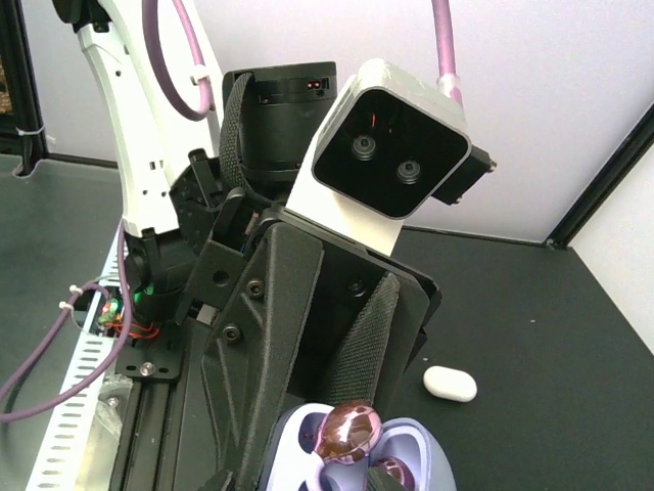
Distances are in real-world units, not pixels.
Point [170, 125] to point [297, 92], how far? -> ~19.2 centimetres
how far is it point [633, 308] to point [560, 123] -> Roughly 34.4 centimetres.
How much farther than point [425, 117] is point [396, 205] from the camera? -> Point [396, 205] sits 2.4 centimetres further back.
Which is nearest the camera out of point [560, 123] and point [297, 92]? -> That would be point [297, 92].
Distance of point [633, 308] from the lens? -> Point [633, 308] sits about 80.7 centimetres away.
